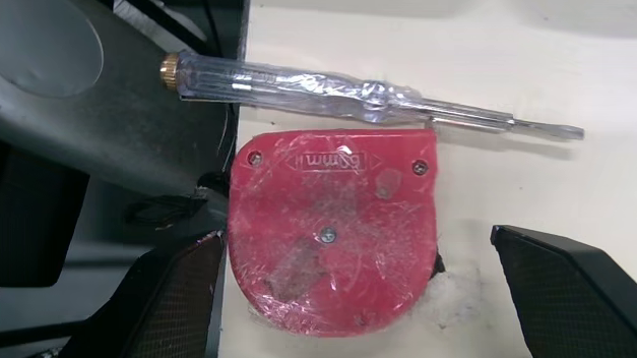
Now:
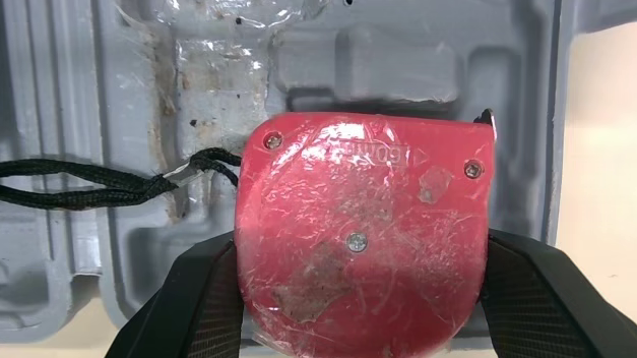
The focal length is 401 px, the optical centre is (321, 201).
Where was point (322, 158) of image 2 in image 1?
moved
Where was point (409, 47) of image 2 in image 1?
out of view
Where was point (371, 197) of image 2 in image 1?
moved
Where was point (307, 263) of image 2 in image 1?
moved
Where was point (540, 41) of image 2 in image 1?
out of view
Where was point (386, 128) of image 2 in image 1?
moved
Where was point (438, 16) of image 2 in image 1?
out of view
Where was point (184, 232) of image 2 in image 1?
out of view
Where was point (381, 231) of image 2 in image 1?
moved
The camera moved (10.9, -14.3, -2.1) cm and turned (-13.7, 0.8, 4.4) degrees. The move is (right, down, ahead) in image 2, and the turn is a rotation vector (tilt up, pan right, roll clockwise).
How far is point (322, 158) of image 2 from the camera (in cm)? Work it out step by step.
Same point in image 1: it moved, so can't triangulate
Estimated depth ≈ 8.9 cm
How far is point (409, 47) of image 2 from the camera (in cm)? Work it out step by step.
Same point in image 1: out of view, so can't triangulate
Estimated depth ≈ 10.7 cm
